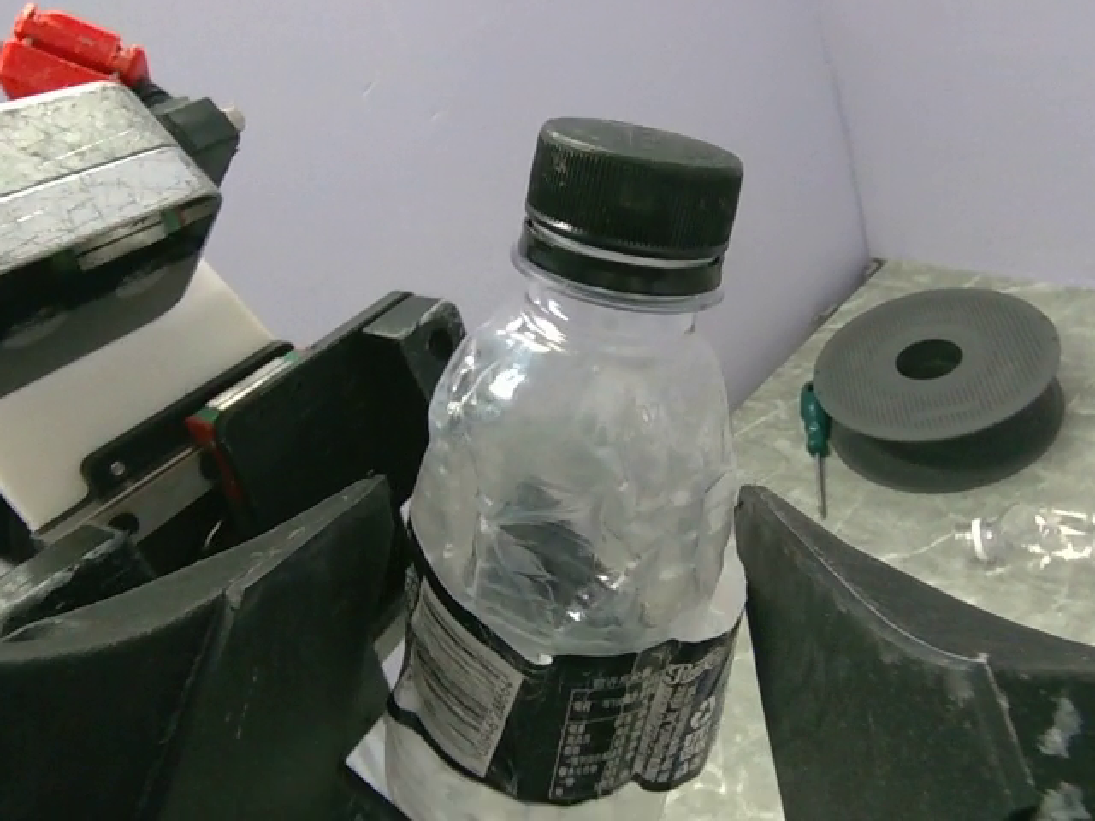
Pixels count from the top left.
1. If both were the same real size, which would look bigger in the photo: the black disc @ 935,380 or the black cap @ 632,195?
The black cap.
2. Which side of the black disc would you tap to send it toward the middle of the picture, right or left?
Right.
3. Suppose the image were accidentally flipped left-to-right. On which side of centre would the black disc then be, right or left?
Left.
